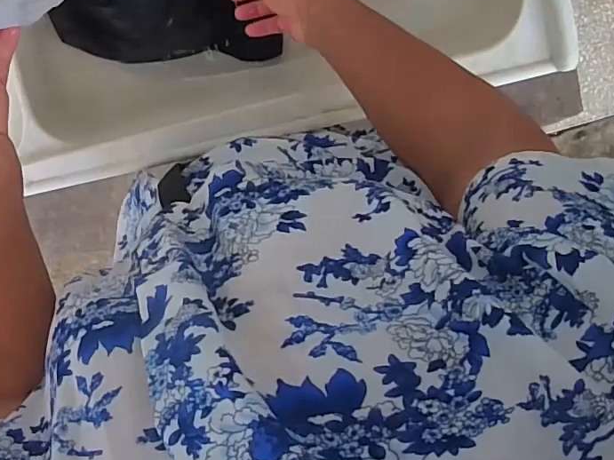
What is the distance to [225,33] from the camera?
0.598 meters

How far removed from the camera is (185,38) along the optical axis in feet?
1.941

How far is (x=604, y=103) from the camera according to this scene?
1.313 metres

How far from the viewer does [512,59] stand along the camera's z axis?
0.516 m

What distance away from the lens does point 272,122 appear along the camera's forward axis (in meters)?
0.554

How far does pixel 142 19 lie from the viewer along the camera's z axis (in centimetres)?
57.3

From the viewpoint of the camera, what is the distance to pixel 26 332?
323 millimetres

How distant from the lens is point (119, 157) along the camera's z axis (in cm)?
57.1

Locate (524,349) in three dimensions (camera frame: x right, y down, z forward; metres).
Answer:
(0.084, 0.046, 0.195)

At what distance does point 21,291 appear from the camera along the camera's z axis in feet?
1.070
